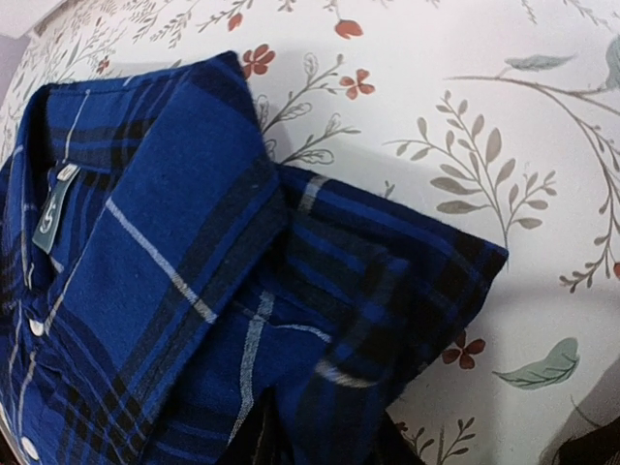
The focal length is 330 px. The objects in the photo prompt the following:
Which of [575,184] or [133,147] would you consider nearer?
[575,184]

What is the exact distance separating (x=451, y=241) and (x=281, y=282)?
0.05 metres

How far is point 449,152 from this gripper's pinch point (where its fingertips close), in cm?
8.7

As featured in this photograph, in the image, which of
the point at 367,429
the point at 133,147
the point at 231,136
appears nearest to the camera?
the point at 367,429

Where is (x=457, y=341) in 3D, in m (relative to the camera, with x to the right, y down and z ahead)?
(0.043, 0.033, 0.087)

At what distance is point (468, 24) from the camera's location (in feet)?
0.31

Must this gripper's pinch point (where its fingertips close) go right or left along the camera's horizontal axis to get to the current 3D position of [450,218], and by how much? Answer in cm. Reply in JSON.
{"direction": "right", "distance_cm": 4.0}

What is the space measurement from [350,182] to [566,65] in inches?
3.52

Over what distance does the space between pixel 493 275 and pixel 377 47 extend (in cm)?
8.6

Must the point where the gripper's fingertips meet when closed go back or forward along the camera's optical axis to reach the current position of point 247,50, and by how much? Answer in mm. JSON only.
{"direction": "forward", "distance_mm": 31}

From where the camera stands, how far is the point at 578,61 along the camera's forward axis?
79 millimetres

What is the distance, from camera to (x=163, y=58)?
14.4 centimetres

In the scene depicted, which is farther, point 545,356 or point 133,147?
point 133,147

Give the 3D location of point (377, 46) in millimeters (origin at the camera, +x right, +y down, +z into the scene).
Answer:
(24, -66, 105)

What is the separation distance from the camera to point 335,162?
4.18 inches

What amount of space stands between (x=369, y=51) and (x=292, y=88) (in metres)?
0.03

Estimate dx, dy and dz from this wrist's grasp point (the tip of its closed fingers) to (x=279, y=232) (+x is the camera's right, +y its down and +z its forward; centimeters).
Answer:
(-1.1, -5.2, 0.0)

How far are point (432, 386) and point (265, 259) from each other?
0.06 m

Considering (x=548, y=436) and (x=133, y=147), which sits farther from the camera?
(x=133, y=147)

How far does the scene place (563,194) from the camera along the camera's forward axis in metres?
0.08

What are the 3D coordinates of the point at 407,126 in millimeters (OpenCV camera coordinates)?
(30, -33, 99)

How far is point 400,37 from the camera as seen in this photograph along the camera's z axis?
0.10 metres

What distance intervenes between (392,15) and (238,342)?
12.5cm

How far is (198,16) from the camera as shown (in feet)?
0.46

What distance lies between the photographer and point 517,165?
0.281ft

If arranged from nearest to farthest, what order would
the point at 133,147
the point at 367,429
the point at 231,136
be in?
the point at 367,429 → the point at 231,136 → the point at 133,147

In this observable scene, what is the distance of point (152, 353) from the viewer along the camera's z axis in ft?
0.26
